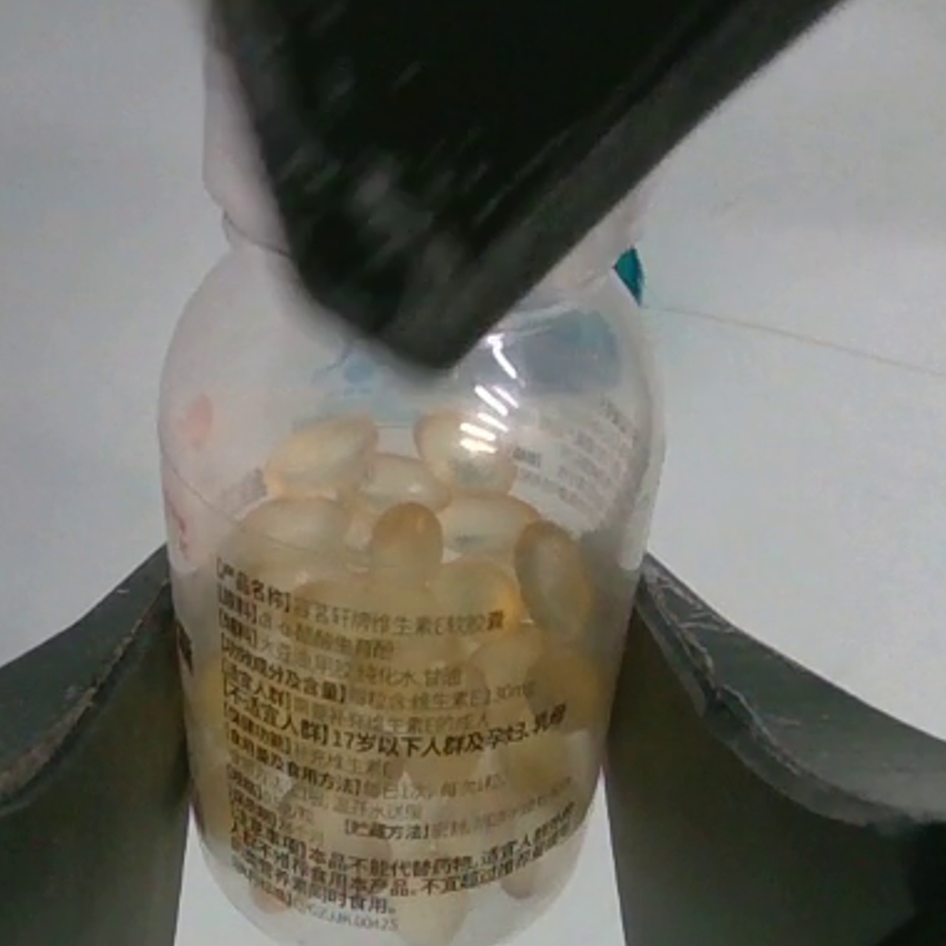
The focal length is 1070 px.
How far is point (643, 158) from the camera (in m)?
0.07
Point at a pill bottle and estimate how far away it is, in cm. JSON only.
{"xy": [407, 509], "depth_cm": 9.5}
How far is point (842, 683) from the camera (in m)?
0.29
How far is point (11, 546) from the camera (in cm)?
40.3
